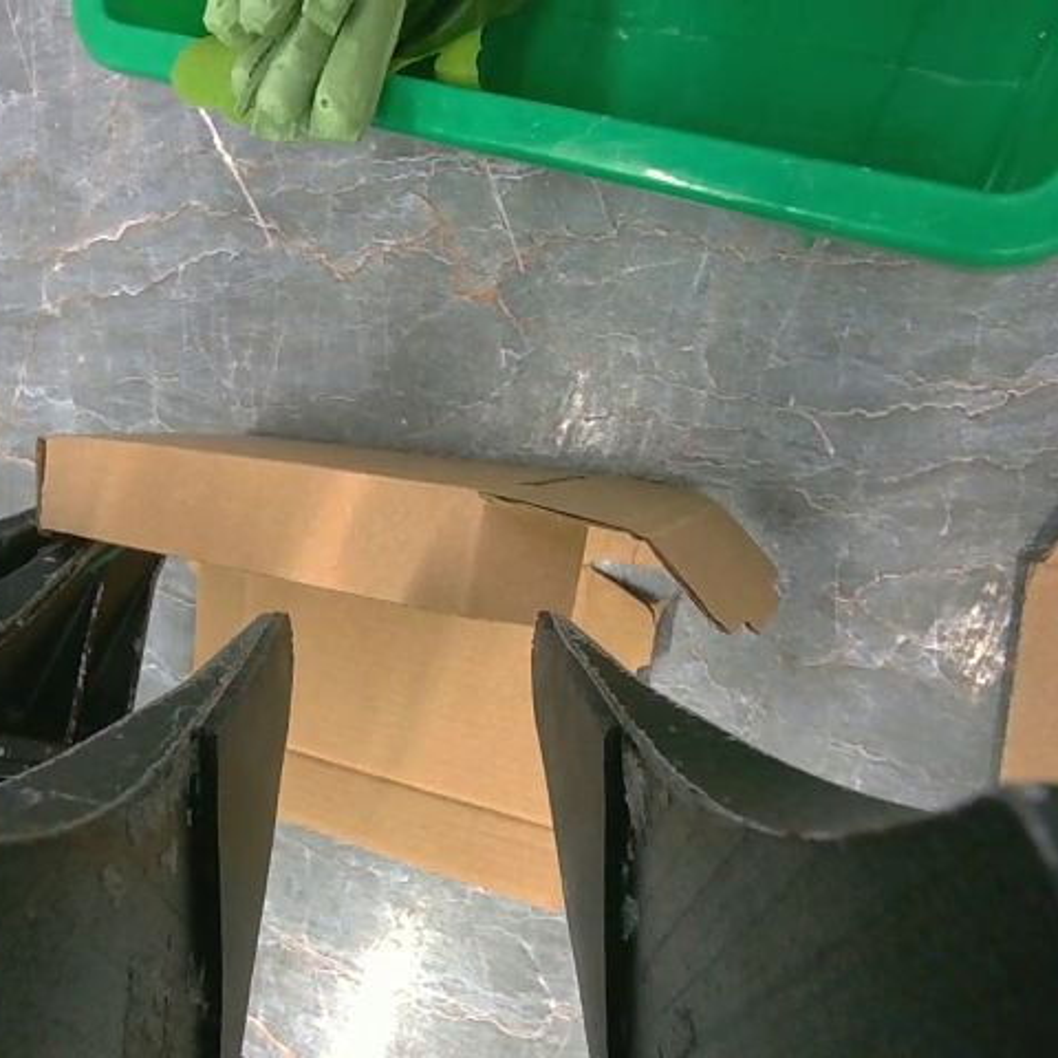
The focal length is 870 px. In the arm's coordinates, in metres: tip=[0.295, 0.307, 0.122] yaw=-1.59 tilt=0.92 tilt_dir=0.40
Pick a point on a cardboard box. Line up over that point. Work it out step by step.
Cardboard box: pixel (413, 567)
Going straight down, the gripper lands at: (460, 617)
Offset right in the image ≈ -0.010 m
Offset up in the image ≈ 0.009 m
Image right, in the arm's axes = (cos(yaw), sin(yaw)) = (cos(-1.59), sin(-1.59)) = (-0.019, -1.000)
Image up, in the arm's axes = (-sin(yaw), cos(yaw)) = (1.000, -0.019)
Move = offset right × image right + offset up × image up = -0.010 × (-0.019, -1.000) + 0.009 × (1.000, -0.019) = (0.009, 0.010) m
Goal = tip + move = (0.295, 0.307) + (0.009, 0.010) = (0.304, 0.317) m
Distance to move = √(0.009² + 0.010²) = 0.013 m
Already lined up (within 0.02 m)? 0.013 < 0.02, so yes
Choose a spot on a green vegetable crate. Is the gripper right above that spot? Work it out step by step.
Green vegetable crate: pixel (957, 131)
Going straight down, the gripper lands at: (460, 617)
Offset right in the image ≈ 0.087 m
Offset up in the image ≈ 0.105 m
Image right, in the arm's axes = (cos(yaw), sin(yaw)) = (cos(-1.59), sin(-1.59)) = (-0.019, -1.000)
Image up, in the arm's axes = (-sin(yaw), cos(yaw)) = (1.000, -0.019)
Move = offset right × image right + offset up × image up = 0.087 × (-0.019, -1.000) + 0.105 × (1.000, -0.019) = (0.103, -0.089) m
Goal = tip + move = (0.295, 0.307) + (0.103, -0.089) = (0.398, 0.218) m
Distance to move = √(0.103² + (-0.089)²) = 0.136 m
Lined up (within 0.02 m)? 0.136 ≥ 0.02, so no
